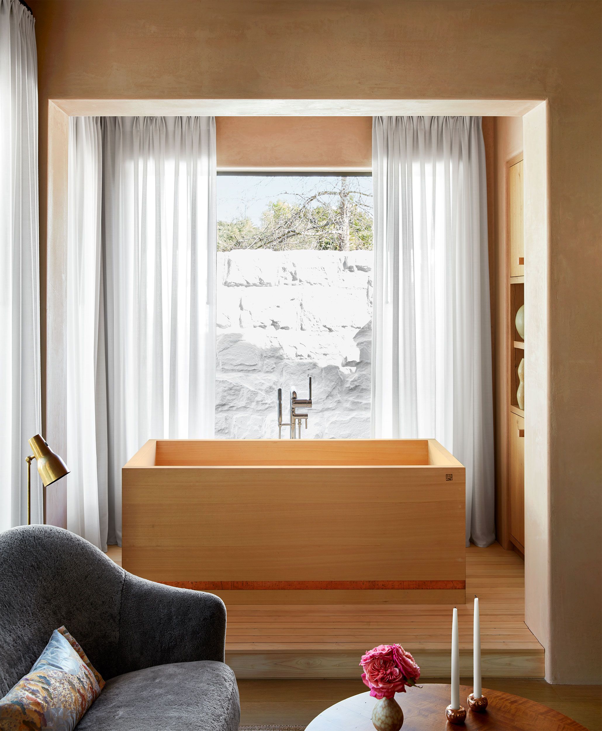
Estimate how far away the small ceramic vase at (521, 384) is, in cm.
361.1
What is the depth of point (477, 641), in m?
1.53
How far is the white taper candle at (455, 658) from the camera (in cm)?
150.2
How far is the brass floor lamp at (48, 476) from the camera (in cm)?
207.6
